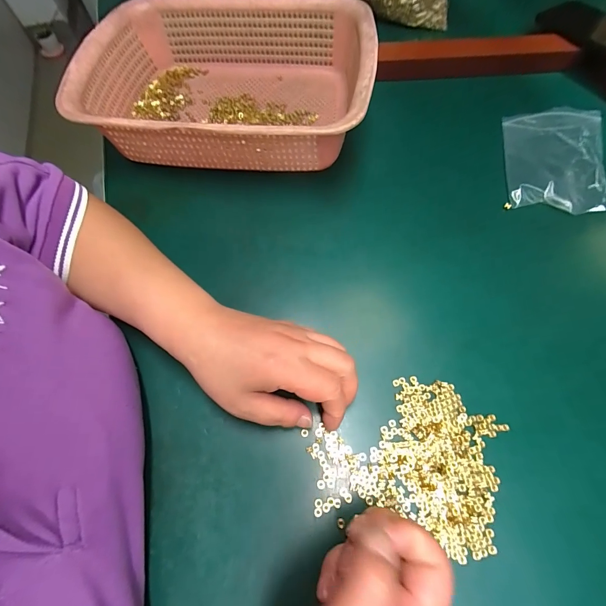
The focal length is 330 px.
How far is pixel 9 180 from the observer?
0.230 meters

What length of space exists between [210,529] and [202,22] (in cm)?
52.8

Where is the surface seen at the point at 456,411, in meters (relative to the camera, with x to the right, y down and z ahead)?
(0.121, 0.085, 0.260)

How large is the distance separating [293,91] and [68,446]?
17.37 inches

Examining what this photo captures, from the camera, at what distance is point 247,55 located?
0.422 metres

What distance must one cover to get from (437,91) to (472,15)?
547mm

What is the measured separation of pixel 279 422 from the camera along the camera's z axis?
23.4 cm

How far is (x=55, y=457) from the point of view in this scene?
0.176 meters

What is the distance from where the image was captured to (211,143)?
1.031 ft

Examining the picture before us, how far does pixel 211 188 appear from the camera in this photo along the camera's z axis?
36.9cm

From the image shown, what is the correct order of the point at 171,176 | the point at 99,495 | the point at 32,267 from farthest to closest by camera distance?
the point at 171,176
the point at 32,267
the point at 99,495

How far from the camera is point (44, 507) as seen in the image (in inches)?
6.51

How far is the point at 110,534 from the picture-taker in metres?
0.187

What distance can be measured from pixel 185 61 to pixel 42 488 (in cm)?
49.3

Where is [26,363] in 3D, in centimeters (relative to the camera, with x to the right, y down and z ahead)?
(-15.1, 3.3, 18.3)

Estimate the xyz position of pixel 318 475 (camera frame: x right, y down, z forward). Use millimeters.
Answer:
(11, 126, 243)

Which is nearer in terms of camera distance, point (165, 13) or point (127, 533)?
point (127, 533)

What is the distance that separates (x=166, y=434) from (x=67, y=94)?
1.070 ft

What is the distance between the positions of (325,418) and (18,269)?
21.7 cm

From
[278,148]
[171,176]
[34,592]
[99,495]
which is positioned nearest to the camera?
[34,592]

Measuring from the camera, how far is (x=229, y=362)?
0.710 feet

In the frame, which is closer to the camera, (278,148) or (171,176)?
(278,148)

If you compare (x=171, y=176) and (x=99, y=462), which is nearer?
(x=99, y=462)
